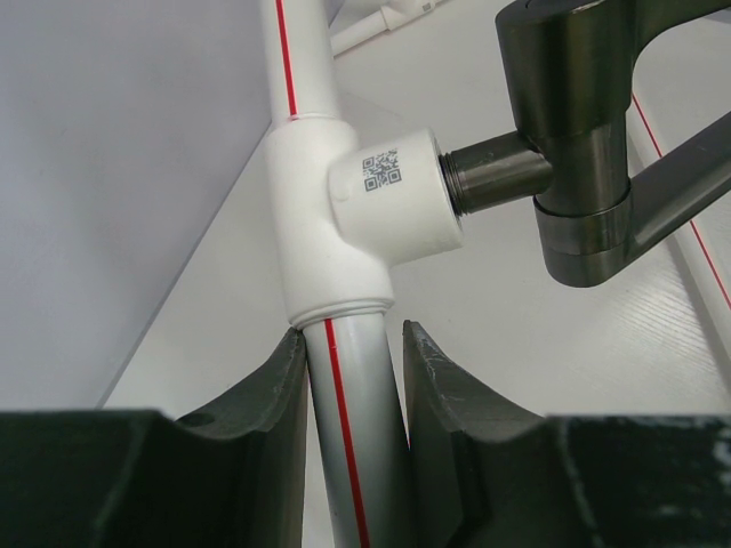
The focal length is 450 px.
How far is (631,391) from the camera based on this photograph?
46.6cm

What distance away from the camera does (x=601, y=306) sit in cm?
49.9

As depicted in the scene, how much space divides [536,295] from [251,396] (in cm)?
49.7

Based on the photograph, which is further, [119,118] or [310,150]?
[119,118]

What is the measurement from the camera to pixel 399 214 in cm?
13.9

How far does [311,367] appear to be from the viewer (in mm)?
102

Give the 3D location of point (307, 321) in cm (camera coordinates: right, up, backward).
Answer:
(-1.8, -1.3, -13.2)

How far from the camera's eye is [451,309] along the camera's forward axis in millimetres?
566

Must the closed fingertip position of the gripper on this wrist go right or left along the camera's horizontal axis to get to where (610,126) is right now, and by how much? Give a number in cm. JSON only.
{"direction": "right", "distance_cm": 8.2}

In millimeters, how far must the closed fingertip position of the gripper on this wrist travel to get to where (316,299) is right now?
25

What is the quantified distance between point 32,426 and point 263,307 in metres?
0.673

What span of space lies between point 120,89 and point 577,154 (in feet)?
2.098

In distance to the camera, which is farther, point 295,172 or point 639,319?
point 639,319

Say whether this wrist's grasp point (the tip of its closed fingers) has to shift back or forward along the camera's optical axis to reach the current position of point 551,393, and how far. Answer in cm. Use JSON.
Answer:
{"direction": "forward", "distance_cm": 34.5}

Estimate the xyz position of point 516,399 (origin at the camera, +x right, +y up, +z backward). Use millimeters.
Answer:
(168, -138, -507)

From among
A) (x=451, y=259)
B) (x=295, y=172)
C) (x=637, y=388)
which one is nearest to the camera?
(x=295, y=172)

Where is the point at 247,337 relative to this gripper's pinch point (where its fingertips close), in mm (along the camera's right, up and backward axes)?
(-187, -74, -538)

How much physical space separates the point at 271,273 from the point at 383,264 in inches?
22.98

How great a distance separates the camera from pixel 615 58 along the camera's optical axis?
135 millimetres

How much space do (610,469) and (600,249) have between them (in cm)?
16.5

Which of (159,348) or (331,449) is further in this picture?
(159,348)

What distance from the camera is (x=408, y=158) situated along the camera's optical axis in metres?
0.142

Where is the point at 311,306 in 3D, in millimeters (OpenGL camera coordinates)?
(-17, -8, -131)

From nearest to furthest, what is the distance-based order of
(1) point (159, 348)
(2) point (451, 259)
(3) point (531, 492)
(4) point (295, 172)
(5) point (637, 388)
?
(3) point (531, 492) → (4) point (295, 172) → (5) point (637, 388) → (2) point (451, 259) → (1) point (159, 348)

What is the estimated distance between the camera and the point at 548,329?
0.515 m

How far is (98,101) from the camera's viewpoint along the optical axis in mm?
579

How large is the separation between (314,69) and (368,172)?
0.148 feet
